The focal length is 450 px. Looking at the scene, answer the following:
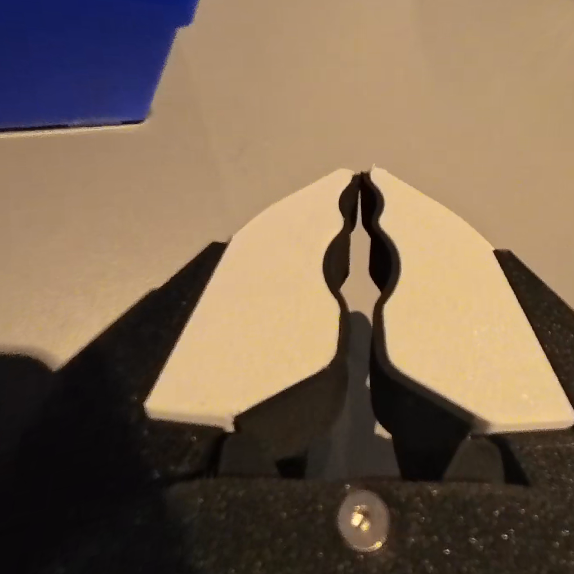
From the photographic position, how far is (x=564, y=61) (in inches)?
10.47

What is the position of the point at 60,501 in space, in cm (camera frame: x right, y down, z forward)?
(-2.5, 2.4, 6.4)

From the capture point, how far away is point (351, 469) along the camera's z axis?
15.7 centimetres

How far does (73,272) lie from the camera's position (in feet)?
0.472

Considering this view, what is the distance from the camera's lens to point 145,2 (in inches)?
4.12

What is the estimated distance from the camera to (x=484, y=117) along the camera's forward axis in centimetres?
22.2

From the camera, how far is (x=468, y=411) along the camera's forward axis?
0.064 meters

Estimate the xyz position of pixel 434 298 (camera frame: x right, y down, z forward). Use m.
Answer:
(0.027, 0.001, 0.079)

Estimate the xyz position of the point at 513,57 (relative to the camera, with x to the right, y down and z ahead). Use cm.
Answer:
(14.4, -14.6, 24.8)

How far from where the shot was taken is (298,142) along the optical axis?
18.0cm

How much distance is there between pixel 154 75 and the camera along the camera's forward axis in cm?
13.4

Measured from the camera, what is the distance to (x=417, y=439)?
0.249 ft

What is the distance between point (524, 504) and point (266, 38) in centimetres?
19.4

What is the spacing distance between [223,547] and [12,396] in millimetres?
100
